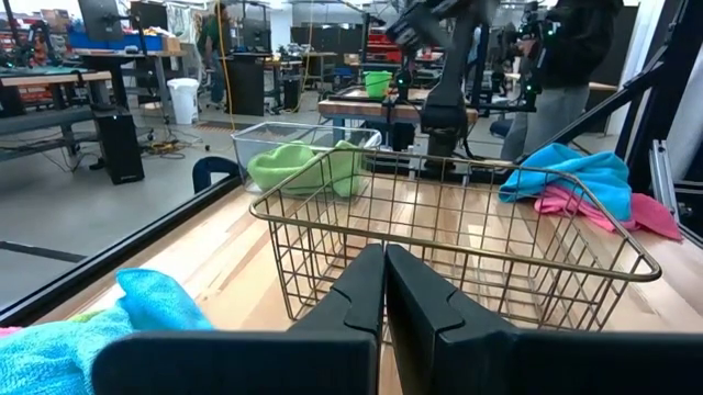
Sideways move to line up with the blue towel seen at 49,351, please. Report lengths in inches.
8.9 in left.

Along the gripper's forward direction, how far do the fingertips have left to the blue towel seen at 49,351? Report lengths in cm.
10.1 cm.

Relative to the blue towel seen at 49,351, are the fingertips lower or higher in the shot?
Higher.

